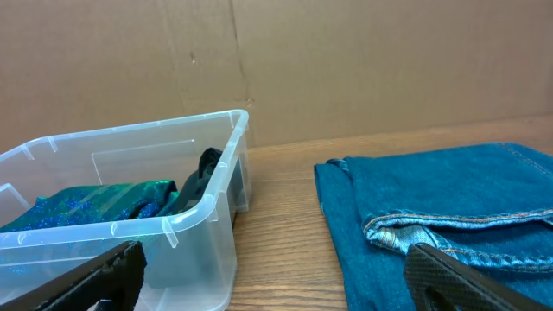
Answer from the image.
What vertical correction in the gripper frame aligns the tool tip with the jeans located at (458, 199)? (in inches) 4.1 in down
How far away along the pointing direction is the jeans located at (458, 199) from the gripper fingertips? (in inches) About 7.6 in
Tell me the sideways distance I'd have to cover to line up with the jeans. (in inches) 8.1 in right
